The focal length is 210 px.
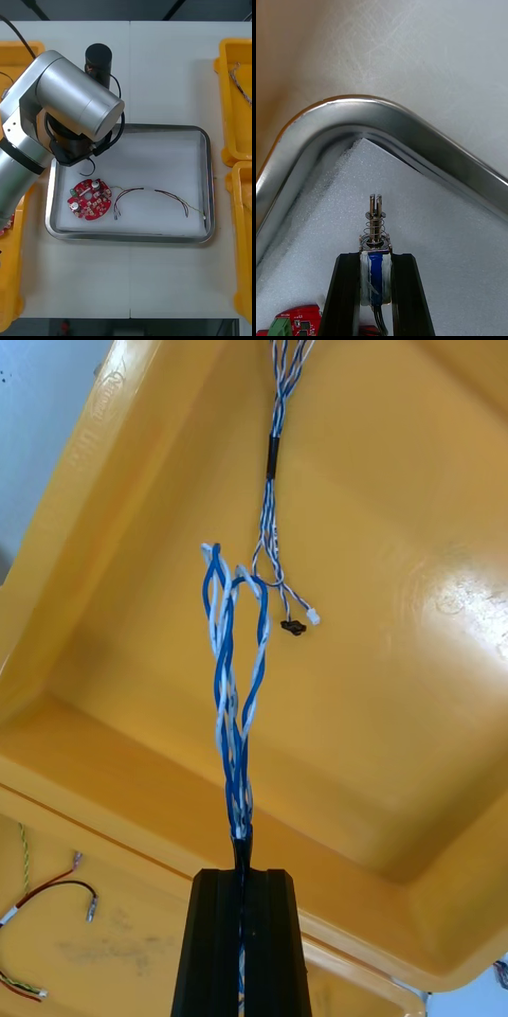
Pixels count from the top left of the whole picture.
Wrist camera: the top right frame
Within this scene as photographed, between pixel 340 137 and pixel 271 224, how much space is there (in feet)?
0.185

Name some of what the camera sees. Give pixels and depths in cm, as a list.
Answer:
- metal tray (335,108): 7.8 cm

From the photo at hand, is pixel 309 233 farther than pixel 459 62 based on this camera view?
Yes

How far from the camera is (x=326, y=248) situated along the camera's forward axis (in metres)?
0.126

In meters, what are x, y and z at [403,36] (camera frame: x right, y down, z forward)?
(0.012, -0.060, 0.097)

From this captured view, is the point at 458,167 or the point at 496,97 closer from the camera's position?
the point at 458,167

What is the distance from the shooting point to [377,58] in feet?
0.329

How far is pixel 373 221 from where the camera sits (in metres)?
0.098

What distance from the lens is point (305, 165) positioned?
0.310ft

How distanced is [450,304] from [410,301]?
0.084m

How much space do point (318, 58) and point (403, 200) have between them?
0.086m

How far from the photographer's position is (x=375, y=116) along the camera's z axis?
79 mm

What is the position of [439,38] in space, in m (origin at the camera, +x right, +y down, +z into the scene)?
(0.030, -0.059, 0.097)

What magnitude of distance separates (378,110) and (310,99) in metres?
0.047

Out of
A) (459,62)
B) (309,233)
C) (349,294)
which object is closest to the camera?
(349,294)

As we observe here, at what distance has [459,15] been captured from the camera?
94 millimetres

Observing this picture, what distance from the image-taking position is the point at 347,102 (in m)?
0.077

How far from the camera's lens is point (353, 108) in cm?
7.8
